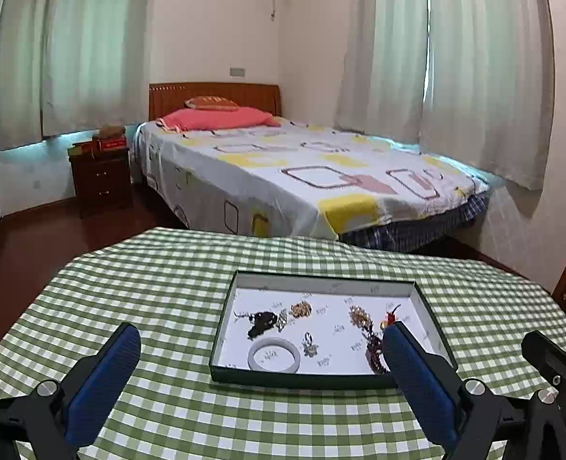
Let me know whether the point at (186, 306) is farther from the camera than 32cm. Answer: Yes.
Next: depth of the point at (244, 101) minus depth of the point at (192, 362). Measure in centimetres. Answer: Approximately 236.1cm.
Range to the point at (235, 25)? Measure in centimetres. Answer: Approximately 235.7cm.
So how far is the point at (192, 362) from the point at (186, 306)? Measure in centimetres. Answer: Approximately 12.0cm.
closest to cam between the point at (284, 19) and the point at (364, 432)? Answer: The point at (364, 432).
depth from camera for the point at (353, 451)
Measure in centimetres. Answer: Approximately 25.0cm.
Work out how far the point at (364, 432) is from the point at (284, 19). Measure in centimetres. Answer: Approximately 338.5cm.
